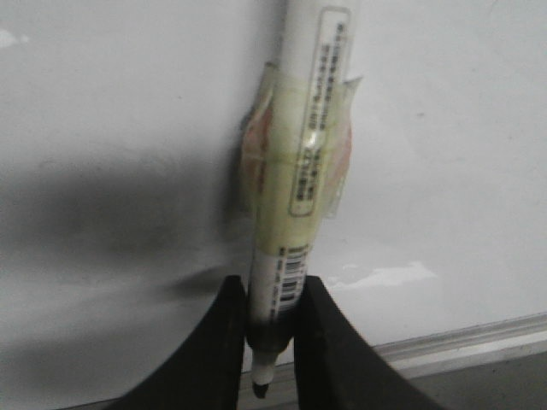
How far does the surface at x=271, y=35 lie from the point of view of this shot?
Somewhere near 10.3 cm.
How far does the surface at x=425, y=149 lie from the point of view of this shot?
Somewhere near 12.5 cm.
How far does the surface at x=290, y=179 lie from the point of view of this shot?
Somewhere near 8.9 cm.
How far does the surface at x=179, y=158 lie from the point of view of this shot?
Somewhere near 11.7 cm.
How far does the surface at x=245, y=54 lie from the point of view of this shot?
Somewhere near 10.5 cm.
How far does the surface at x=228, y=246 lie from the point of view of this shot?
Somewhere near 13.3 cm.
Could you estimate how far the surface at x=75, y=85 is from the camera?
Roughly 10.4 cm from the viewpoint.
